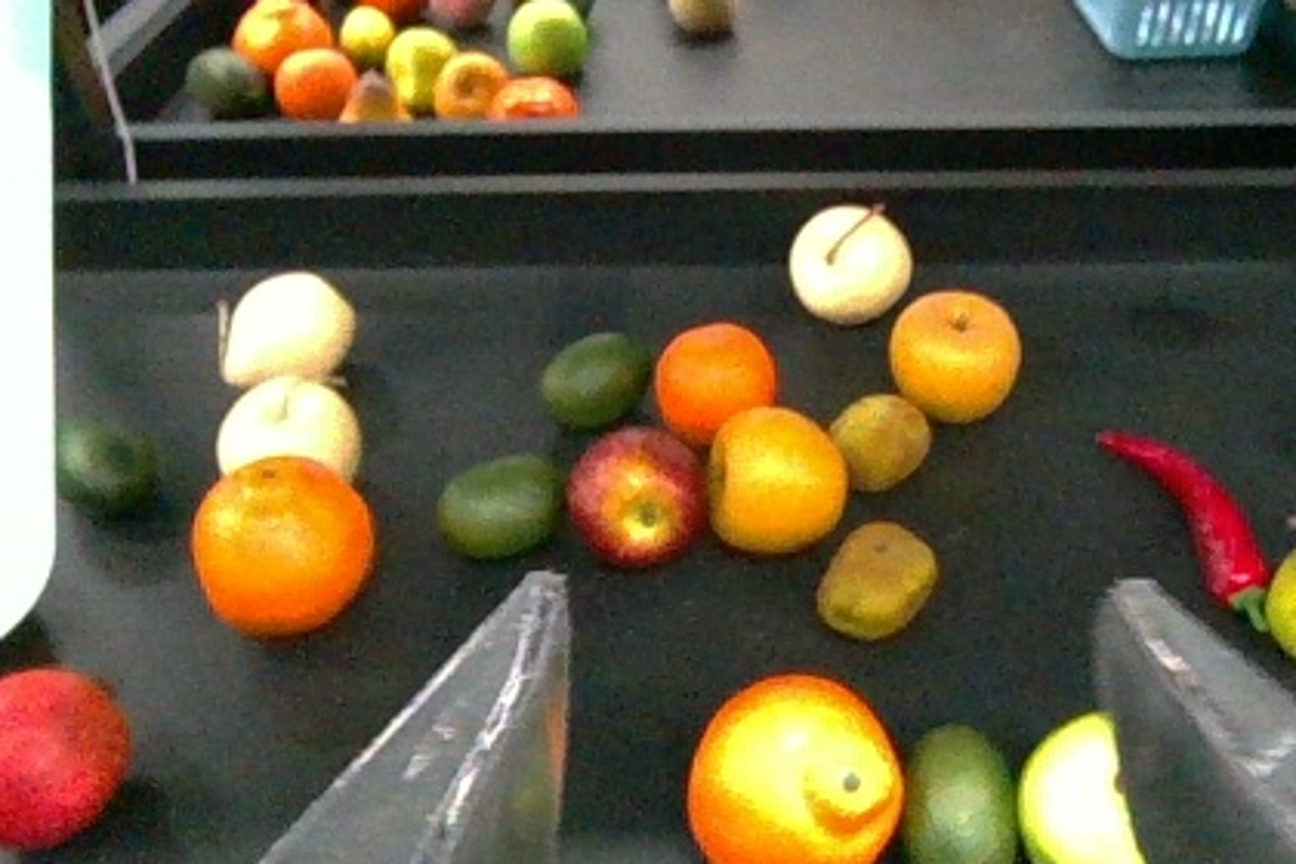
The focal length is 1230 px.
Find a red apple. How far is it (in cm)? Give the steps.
Location: (637, 495)
Edges: (566, 496), (705, 496)
Size in the image = 705 - 566 = 139 px
True size ≈ 7.9 cm
Depth = focal length · true size / size in the image = 1230 · 7.9 / 139 = 69.9 cm
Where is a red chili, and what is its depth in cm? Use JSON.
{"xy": [1226, 541], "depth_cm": 69.0}
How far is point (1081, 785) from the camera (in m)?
0.528
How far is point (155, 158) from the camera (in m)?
1.076
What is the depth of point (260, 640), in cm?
68.5
